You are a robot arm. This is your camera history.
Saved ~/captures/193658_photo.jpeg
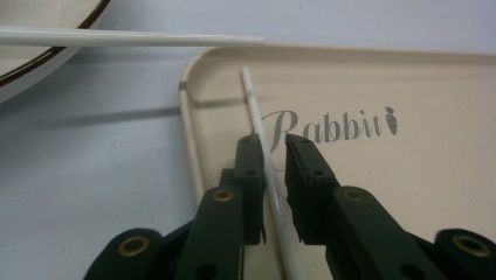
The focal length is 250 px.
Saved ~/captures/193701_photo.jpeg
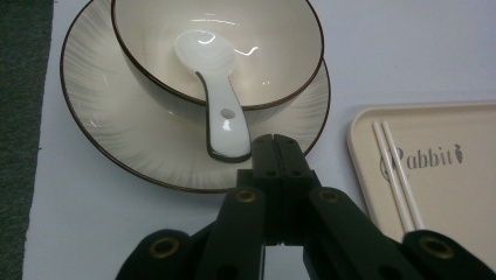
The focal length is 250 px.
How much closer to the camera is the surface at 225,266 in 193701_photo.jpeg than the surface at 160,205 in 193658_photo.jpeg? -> 47 mm
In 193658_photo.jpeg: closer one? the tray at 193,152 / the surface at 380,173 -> The tray at 193,152
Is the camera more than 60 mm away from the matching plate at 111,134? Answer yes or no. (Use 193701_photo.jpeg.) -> Yes
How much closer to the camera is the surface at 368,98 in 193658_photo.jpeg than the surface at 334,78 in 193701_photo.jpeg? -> 82 mm
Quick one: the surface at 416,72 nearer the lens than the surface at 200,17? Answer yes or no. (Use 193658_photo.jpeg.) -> No
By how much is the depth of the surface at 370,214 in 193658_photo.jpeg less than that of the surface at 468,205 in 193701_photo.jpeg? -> 159 mm
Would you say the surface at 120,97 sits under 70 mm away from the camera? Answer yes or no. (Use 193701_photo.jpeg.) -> No
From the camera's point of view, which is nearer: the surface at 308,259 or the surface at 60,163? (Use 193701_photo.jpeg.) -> The surface at 308,259
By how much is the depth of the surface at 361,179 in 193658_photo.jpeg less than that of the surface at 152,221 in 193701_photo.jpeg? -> 27 mm
